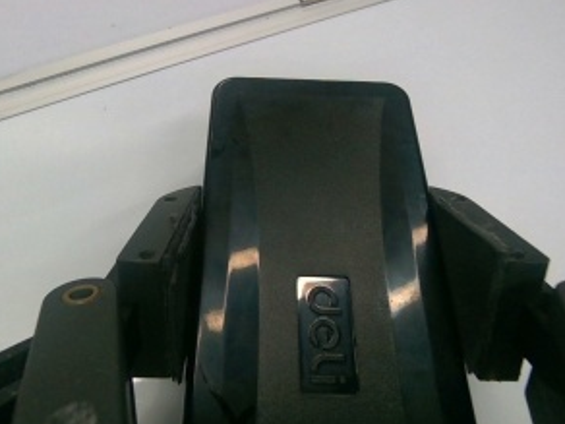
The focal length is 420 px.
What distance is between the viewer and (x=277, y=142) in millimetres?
96

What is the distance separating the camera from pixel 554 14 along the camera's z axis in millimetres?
182

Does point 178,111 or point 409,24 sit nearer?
point 178,111

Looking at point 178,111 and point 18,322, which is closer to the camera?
point 18,322

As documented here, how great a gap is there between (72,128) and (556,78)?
175mm

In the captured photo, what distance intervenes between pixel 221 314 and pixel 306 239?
0.87 inches

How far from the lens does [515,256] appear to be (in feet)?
0.227

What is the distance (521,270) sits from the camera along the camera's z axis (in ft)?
0.226

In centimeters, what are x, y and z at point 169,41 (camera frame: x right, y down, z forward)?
(-4.0, -6.0, 14.5)

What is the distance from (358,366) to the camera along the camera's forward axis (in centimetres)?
7.2

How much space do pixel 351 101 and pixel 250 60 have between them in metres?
0.059

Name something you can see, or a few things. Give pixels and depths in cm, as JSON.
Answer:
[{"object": "black board eraser", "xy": [320, 221], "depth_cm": 8.6}]

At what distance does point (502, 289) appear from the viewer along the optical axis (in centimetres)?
7.0

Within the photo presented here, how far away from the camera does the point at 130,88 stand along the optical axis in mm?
138

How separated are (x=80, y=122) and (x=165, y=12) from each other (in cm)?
7.1

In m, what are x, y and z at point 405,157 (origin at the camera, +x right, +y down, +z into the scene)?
(0.028, -0.012, 0.096)

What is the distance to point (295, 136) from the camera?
9.7 cm

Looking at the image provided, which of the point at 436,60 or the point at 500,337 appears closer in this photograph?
the point at 500,337
